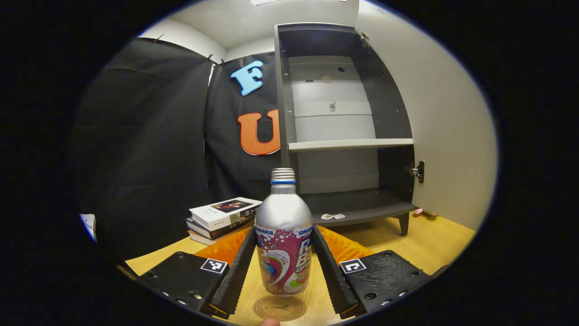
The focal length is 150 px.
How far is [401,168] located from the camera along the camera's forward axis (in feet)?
1.137

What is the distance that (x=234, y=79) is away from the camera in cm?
84.0

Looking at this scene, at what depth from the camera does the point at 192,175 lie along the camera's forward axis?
27.92 inches

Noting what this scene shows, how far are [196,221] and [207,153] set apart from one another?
57.1 cm

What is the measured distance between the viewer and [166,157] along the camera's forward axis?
0.560 meters

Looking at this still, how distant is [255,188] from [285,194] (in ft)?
2.330

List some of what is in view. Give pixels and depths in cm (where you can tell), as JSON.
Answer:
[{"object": "round wooden coaster", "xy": [279, 309]}, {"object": "dark cabinet", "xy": [344, 145], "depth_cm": 28.7}, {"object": "silver bottle", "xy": [283, 244], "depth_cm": 10.6}, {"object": "wooden table", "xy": [434, 240]}]

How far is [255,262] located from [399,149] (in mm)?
557

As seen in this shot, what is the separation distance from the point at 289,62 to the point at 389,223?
94.3 cm

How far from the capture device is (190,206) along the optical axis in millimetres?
659

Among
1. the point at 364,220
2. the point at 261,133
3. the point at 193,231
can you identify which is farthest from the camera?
the point at 261,133

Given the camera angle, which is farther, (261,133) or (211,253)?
(261,133)

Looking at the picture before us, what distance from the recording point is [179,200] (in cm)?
60.7

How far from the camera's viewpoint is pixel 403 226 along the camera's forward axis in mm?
289

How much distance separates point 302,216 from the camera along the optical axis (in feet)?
0.382

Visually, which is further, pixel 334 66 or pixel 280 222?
pixel 334 66

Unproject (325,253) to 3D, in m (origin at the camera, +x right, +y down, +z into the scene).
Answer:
(0.027, 0.074, 0.084)

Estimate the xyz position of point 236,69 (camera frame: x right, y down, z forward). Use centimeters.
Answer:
(-40.2, -82.7, 83.6)
